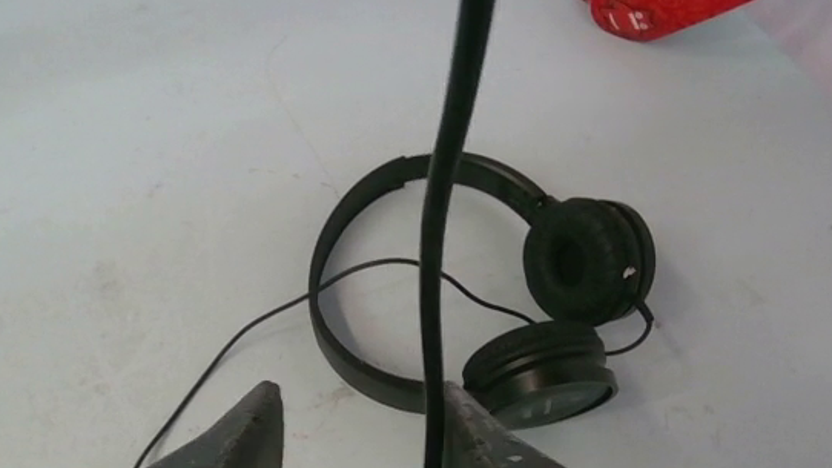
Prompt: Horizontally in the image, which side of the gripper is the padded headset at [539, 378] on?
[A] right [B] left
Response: A

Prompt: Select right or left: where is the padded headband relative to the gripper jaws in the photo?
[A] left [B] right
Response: B

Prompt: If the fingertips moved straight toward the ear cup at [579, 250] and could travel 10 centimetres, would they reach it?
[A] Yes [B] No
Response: B

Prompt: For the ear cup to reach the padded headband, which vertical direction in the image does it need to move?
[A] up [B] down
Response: A

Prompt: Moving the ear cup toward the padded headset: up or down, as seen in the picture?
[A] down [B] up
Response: A

